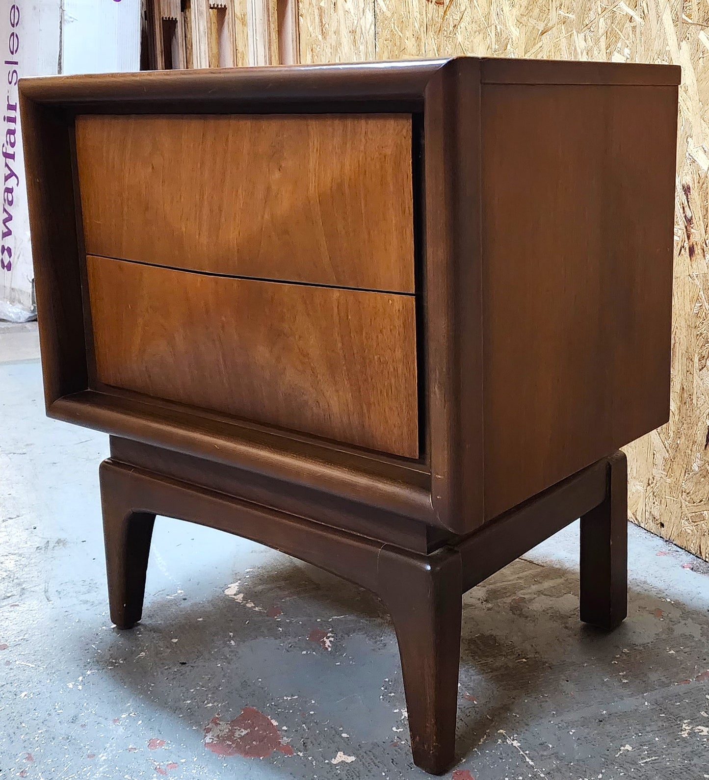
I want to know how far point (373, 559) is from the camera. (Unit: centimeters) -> 146.9 cm
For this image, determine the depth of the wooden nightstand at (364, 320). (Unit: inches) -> 55.0 in
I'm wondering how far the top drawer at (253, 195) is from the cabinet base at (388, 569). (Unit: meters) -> 0.410 m
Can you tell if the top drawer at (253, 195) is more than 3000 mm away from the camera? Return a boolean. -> false
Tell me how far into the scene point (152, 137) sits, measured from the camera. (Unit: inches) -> 59.7 in
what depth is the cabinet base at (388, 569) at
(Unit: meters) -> 1.455 m
